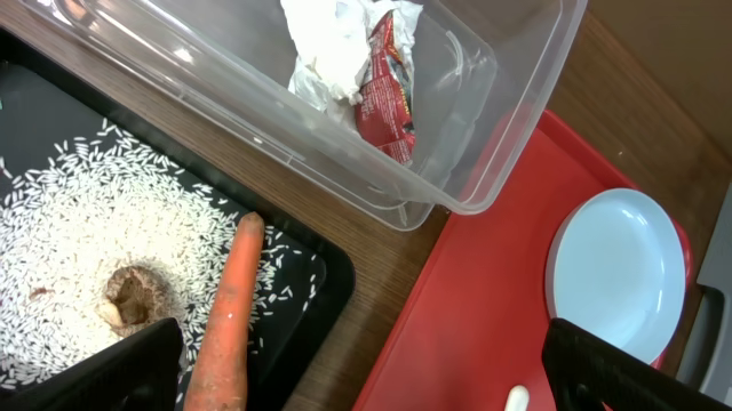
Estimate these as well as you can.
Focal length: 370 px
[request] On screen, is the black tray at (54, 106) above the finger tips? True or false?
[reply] True
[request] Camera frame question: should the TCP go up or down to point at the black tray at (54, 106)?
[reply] up
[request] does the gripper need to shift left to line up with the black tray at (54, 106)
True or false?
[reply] True
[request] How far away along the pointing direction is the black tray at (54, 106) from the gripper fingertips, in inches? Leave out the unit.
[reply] 6.4
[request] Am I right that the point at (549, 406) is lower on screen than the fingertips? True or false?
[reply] True
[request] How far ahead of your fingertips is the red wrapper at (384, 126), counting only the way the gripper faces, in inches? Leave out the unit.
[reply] 7.1
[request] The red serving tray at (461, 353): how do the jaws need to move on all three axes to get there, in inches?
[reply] right: 3.3, down: 7.3, forward: 6.4
